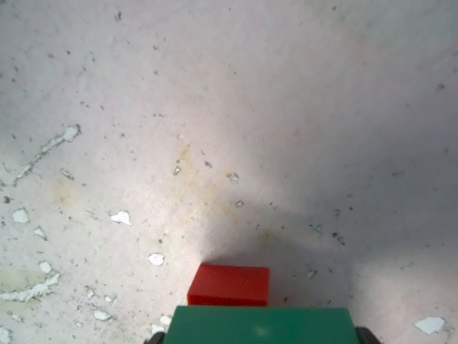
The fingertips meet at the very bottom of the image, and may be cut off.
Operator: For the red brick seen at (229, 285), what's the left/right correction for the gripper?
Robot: Left by 11 millimetres
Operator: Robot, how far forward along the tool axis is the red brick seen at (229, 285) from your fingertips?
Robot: About 19 millimetres
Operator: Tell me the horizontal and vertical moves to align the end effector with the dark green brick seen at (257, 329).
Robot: Right by 0 millimetres, then up by 13 millimetres
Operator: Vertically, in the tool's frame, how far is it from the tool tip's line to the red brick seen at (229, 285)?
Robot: Up by 5 millimetres
